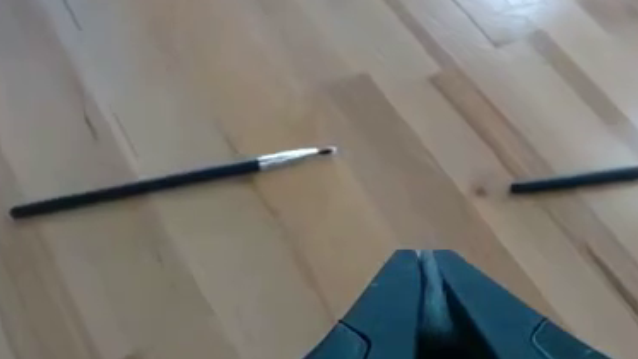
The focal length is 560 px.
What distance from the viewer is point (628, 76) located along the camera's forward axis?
1.121 ft

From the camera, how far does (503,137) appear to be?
30.3 cm

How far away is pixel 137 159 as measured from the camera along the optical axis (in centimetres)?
27.0

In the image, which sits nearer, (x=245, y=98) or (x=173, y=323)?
(x=173, y=323)

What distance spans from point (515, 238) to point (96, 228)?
0.195 meters

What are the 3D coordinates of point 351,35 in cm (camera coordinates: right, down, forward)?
(2.0, -8.5, 32.8)

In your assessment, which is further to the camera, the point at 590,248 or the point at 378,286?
the point at 590,248

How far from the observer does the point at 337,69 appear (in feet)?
1.028

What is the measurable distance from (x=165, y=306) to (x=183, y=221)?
40 mm

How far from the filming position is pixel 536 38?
348 millimetres

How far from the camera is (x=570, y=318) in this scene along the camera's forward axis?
253 millimetres

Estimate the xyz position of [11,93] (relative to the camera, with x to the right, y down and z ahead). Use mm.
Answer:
(-144, -41, 281)

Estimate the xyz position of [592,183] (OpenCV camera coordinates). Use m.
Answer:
(0.152, 0.002, 0.294)

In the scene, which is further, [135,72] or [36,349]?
[135,72]

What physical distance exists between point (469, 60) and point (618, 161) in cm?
10.5

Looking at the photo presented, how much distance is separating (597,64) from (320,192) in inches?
8.24

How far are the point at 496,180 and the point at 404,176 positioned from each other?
0.167 feet

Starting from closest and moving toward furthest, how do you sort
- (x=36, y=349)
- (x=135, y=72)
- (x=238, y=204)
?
(x=36, y=349) → (x=238, y=204) → (x=135, y=72)

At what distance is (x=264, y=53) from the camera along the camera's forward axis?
0.312m

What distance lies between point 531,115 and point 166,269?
0.214m

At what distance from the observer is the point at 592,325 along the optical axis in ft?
0.827

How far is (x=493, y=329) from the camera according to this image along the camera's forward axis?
0.070 metres

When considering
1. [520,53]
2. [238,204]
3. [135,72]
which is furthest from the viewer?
[520,53]
